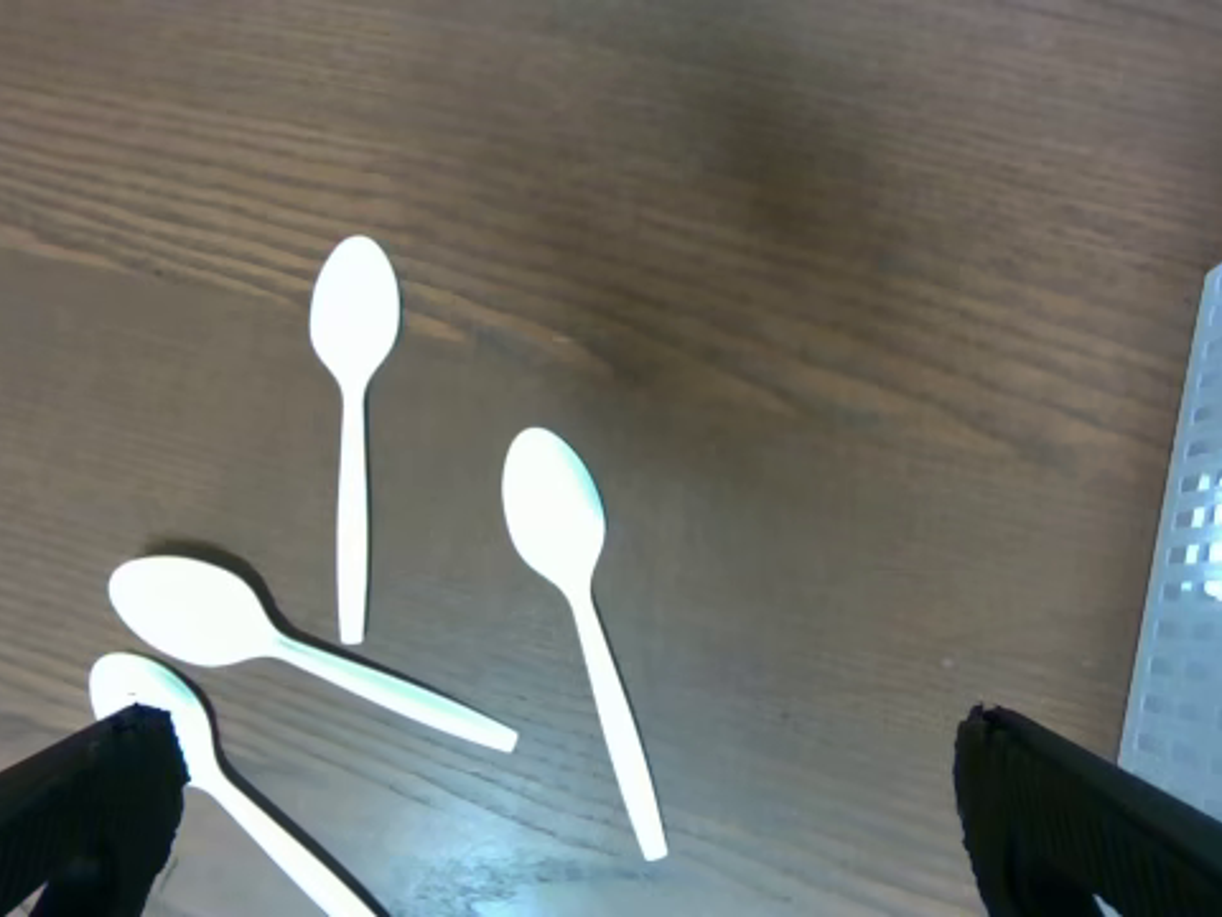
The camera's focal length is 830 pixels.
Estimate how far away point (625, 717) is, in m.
0.315
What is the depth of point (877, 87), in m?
0.347
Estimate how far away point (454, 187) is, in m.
0.353
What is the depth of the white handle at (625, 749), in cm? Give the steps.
True size ~ 10.1 cm
Endpoints: (579, 595), (657, 856)
Size in pixels = sqrt((657 - 579)**2 + (856 - 595)**2) = 272 px
Depth = focal length * true size / size in pixels = 830 * 10.1 / 272 = 30.8 cm
